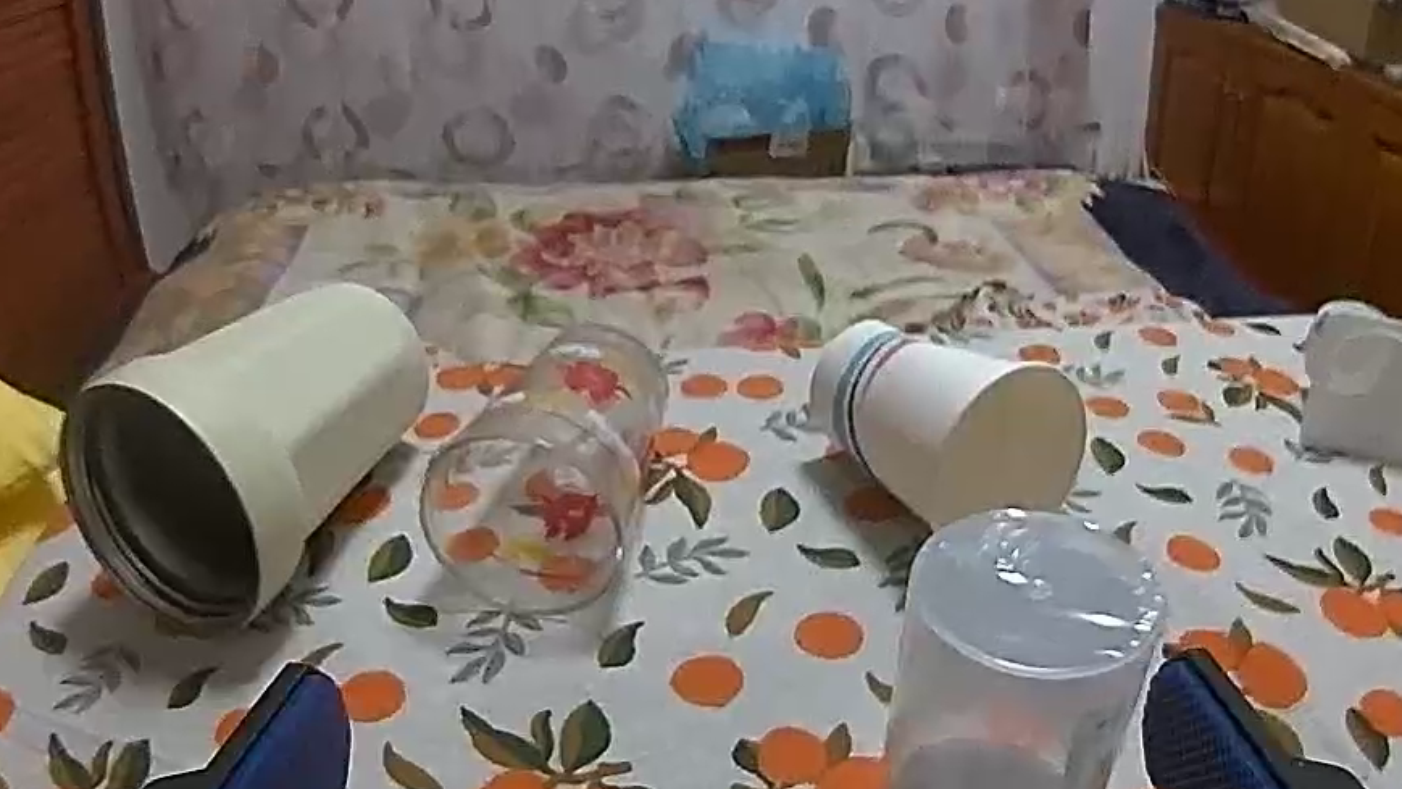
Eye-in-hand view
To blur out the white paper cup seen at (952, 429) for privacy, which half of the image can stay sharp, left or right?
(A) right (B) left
B
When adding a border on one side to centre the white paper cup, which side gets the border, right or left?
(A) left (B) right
B
